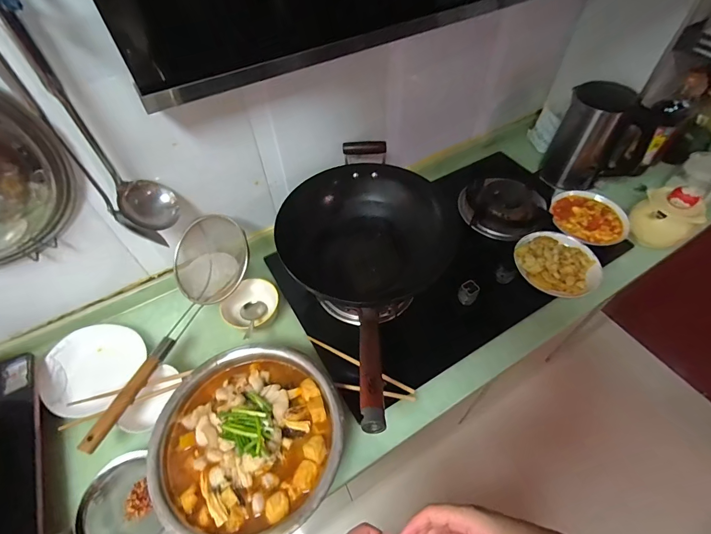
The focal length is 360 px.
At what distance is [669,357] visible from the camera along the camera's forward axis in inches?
61.07

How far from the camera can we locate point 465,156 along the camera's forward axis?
43.50 inches

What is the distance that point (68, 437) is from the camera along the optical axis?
62.6 cm

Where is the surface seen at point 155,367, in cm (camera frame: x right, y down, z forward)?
(-35.3, 17.6, 63.6)

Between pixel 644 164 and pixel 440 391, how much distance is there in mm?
859

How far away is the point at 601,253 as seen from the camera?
911mm

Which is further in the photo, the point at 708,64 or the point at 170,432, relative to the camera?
the point at 708,64

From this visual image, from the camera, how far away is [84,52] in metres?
0.481

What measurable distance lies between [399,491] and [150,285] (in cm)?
127.2

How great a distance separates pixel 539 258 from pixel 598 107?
0.435 m

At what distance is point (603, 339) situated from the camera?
1.709 metres

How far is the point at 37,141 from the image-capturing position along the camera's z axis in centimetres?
50.8

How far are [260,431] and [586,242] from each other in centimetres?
77.9

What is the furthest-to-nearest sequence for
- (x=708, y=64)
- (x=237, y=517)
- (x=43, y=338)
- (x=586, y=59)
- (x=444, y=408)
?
(x=586, y=59) > (x=708, y=64) > (x=43, y=338) > (x=444, y=408) > (x=237, y=517)

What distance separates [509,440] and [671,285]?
89.0 centimetres

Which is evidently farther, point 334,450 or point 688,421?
point 688,421

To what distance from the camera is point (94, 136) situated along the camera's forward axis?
54.2 cm

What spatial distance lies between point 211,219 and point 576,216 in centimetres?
83.8

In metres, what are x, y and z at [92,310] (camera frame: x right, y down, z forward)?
(-0.561, 0.092, 0.769)

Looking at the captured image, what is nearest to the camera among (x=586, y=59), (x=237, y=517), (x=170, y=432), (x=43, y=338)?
(x=237, y=517)

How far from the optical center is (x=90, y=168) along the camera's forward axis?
564 millimetres

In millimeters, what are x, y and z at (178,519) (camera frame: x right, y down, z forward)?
(-245, 349, 500)
